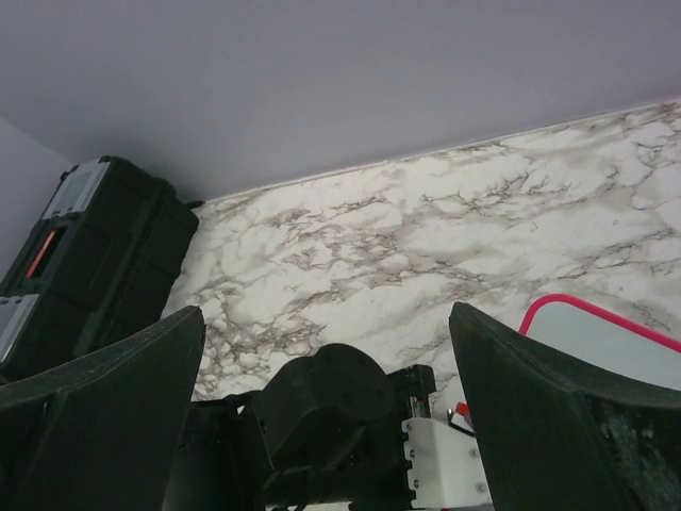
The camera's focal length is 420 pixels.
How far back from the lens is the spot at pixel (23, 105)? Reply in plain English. In this image, the depth of the spot at pixel (23, 105) is roughly 72 centimetres.
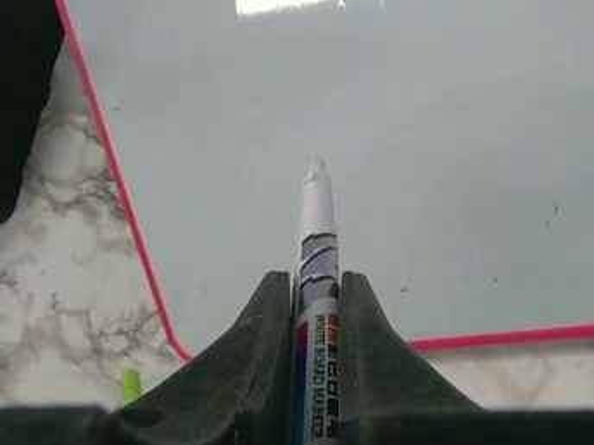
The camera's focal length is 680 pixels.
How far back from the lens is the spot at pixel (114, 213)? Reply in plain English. In this image, the depth of the spot at pixel (114, 213) is roughly 60 centimetres.
